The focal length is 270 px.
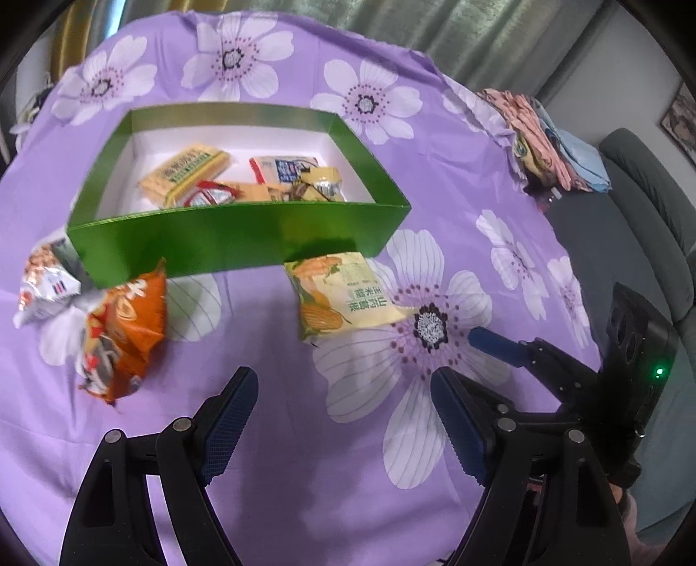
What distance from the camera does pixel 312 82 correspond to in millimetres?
407

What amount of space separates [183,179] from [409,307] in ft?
0.846

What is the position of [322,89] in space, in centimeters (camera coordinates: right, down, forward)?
(-4.7, -41.9, 42.1)

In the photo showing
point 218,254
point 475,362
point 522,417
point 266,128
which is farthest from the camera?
point 266,128

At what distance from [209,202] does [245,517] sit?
22.8 cm

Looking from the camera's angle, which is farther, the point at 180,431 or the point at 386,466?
the point at 386,466

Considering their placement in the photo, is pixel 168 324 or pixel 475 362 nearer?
pixel 168 324

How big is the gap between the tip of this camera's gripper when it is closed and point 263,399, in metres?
0.069

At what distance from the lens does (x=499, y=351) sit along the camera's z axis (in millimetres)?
189

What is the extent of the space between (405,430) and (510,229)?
0.544 m

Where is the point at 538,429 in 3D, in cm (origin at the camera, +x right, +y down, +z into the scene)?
(10.3, 7.0, 10.3)

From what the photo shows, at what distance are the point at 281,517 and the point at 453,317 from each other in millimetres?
240

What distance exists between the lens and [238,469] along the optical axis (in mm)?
128

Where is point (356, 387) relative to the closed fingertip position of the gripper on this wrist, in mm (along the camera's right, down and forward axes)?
(8, 31, 58)

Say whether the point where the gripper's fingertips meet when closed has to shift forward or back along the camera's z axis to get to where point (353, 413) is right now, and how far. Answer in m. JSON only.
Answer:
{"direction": "forward", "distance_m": 0.046}

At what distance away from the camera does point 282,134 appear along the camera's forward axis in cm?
29.8

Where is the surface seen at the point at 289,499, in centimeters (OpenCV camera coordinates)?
(-3.4, 12.4, 12.8)

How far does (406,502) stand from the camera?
0.486 ft

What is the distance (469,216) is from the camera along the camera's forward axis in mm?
413

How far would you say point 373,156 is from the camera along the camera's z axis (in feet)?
0.823

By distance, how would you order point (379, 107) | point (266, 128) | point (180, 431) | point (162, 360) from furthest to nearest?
point (379, 107) > point (266, 128) > point (162, 360) > point (180, 431)

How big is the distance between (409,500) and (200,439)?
161 mm

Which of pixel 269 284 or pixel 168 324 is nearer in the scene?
pixel 168 324

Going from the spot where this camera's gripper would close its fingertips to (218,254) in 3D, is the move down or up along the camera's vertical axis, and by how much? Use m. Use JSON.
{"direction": "up", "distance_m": 0.067}

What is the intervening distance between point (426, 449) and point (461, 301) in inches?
6.83

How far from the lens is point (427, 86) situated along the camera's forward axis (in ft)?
1.482

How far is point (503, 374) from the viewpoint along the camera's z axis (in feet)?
0.831
